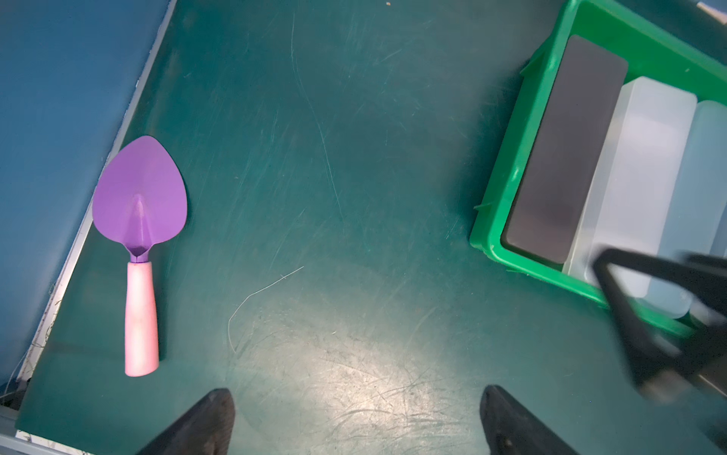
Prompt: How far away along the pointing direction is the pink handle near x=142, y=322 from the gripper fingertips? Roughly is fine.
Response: 4 inches

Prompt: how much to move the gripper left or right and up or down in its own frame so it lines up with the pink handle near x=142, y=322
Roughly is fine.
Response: left: 8 inches, then down: 3 inches

